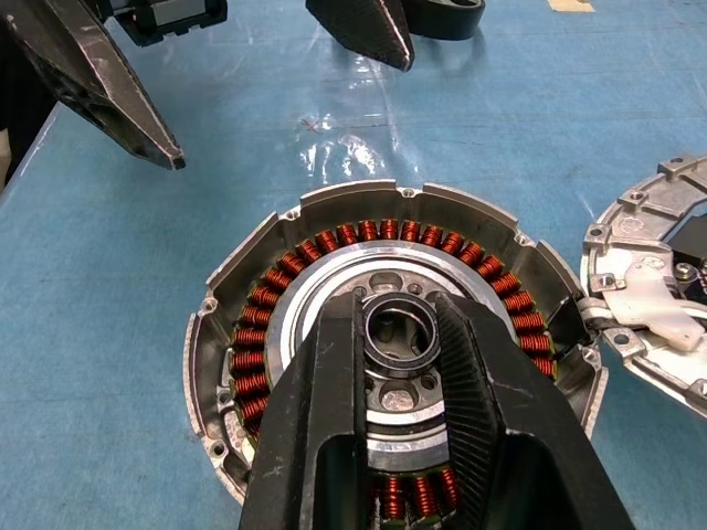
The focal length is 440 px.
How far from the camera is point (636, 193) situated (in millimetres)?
117

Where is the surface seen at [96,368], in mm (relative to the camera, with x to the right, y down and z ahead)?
(-75, 30, 128)

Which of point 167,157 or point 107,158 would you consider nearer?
point 167,157

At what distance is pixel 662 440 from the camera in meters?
0.112

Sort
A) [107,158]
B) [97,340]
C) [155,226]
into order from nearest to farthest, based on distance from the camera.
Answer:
[97,340], [155,226], [107,158]

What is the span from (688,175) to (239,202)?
14.0 centimetres

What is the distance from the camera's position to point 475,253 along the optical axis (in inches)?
4.65

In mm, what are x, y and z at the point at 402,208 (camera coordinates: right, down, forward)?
(15, -17, 125)

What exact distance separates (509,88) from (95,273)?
0.188 meters

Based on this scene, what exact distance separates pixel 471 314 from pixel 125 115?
0.269ft

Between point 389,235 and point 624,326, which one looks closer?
point 624,326

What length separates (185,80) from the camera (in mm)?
206

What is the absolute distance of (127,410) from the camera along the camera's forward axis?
121 mm

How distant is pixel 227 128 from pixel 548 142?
0.135 meters

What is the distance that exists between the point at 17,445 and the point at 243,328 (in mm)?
72

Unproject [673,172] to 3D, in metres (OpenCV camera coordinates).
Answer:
(0.087, -0.025, 0.116)

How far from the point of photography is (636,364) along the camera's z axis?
3.49 inches

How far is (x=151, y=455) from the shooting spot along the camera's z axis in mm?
114

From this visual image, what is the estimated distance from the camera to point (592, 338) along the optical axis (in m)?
0.095

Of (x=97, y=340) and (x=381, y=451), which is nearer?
(x=381, y=451)

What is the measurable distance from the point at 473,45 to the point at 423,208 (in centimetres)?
14.1

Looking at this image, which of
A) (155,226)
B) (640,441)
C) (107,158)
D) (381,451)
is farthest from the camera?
(107,158)

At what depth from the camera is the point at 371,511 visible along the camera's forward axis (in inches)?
3.32
